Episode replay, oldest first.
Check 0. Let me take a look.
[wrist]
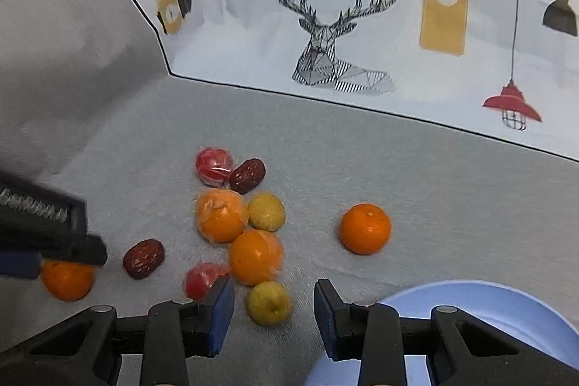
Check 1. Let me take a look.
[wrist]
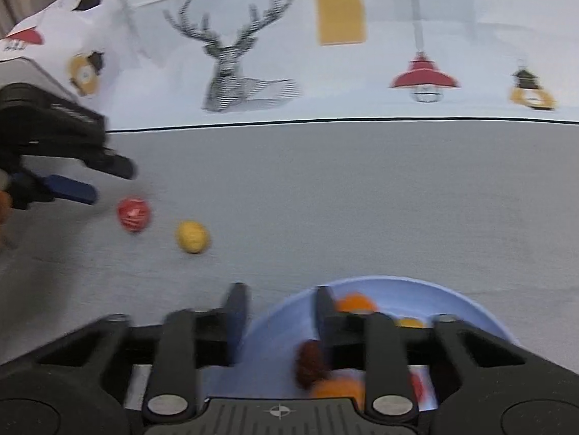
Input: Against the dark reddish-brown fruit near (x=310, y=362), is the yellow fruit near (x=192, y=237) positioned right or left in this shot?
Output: Left
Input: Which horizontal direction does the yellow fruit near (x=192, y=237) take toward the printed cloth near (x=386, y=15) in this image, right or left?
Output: Right
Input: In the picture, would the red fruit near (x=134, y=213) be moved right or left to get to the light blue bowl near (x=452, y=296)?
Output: Right
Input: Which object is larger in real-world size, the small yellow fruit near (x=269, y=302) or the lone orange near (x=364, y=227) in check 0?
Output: The lone orange
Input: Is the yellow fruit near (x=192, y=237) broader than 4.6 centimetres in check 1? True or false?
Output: False
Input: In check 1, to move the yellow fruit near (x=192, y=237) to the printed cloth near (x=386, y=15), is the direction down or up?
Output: Up
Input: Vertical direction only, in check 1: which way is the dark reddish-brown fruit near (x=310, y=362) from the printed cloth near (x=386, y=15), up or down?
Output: Down
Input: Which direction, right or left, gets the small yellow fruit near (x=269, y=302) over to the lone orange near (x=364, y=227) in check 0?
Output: Right
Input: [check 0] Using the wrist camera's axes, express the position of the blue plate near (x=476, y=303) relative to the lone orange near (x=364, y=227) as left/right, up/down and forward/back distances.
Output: Right: 6.5 centimetres, down: 4.6 centimetres, back: 4.7 centimetres
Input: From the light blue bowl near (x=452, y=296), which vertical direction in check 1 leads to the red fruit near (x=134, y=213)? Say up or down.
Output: Up
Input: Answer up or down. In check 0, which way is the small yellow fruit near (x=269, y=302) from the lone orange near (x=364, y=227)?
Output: Down
